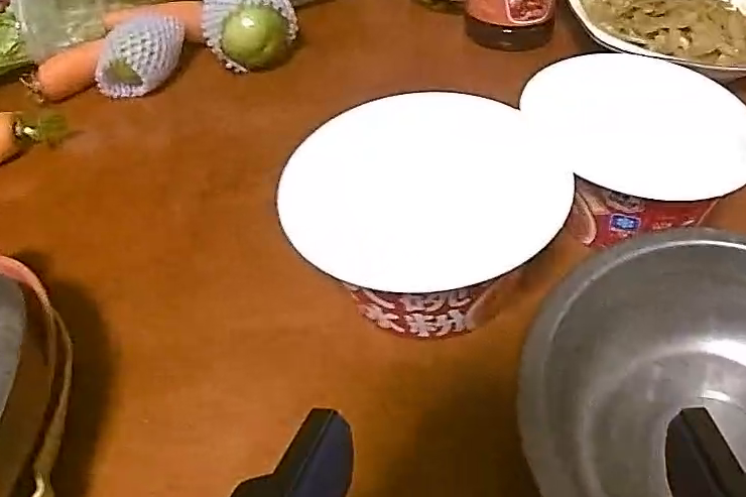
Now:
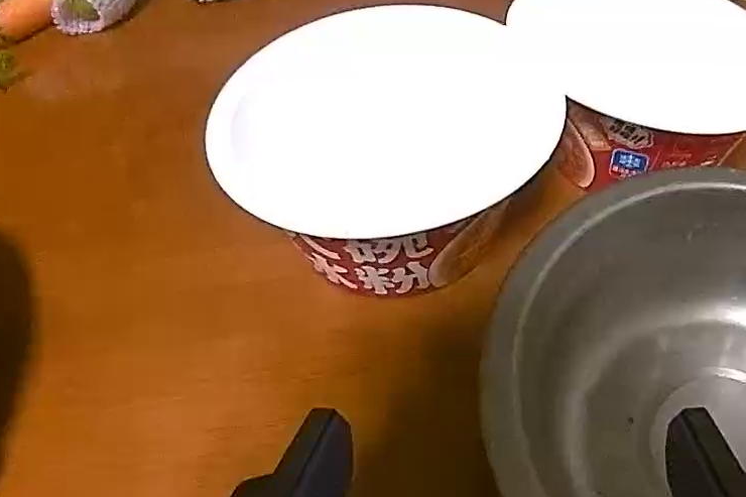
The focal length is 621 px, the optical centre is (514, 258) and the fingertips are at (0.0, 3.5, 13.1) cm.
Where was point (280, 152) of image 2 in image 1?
[340, 221]
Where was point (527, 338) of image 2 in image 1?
[551, 368]
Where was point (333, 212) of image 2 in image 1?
[387, 267]
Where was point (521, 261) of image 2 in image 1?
[542, 308]
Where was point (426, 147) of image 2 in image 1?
[460, 218]
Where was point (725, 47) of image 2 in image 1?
[705, 121]
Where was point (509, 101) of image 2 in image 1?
[523, 176]
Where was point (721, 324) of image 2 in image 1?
[703, 354]
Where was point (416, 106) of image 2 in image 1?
[447, 182]
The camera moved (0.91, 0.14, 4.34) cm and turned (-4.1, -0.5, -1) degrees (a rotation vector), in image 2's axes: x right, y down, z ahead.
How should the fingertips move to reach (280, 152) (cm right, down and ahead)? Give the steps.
In image 1: (340, 221)
Lens distortion: too large to triangulate
Depth: about 17.0 cm
Right of the camera: about -6.8 cm
Down from the camera: about -3.1 cm
Offset = (right, down, depth) - fingertips = (-6.8, -3.1, 17.0) - (0.0, 3.5, 13.1) = (-6.8, -6.6, 3.9) cm
Would the fingertips close on that exact spot? no
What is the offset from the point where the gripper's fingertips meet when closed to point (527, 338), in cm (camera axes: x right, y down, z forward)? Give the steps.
In image 1: (551, 368)
Lens distortion: small
With the camera's turn undone = (551, 368) rotated by (4.1, 0.5, 1) degrees = (555, 323)
Disparity in x = 555 - 527 = 28 px
Pixels from centre = 555 - 514 = 41 px
Depth = (focal length * move right - pixels from centre * move ahead) / disparity = (621 * 0.91 - 41 * 4.34) / 28 = (565.11 - 177.94) / 28 = 387.17 / 28 = 13.8 cm
Right of the camera = (x - centre x) * depth / focal length = (527 - 514) * 13.8 / 621 = 0.3 cm
Down from the camera = (y - centre y) * depth / focal length = (338 - 258) * 13.8 / 621 = 1.8 cm
Offset = (right, down, depth) - fingertips = (0.3, 1.8, 13.8) - (0.0, 3.5, 13.1) = (0.3, -1.7, 0.7) cm
Would the fingertips close on that exact spot? maybe
